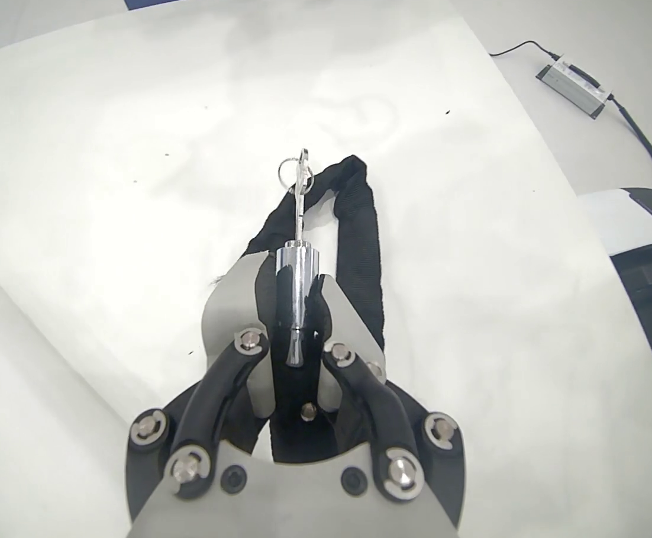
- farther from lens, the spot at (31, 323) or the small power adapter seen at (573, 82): small power adapter seen at (573, 82)
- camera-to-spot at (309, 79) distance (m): 0.28
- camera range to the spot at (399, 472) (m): 0.06
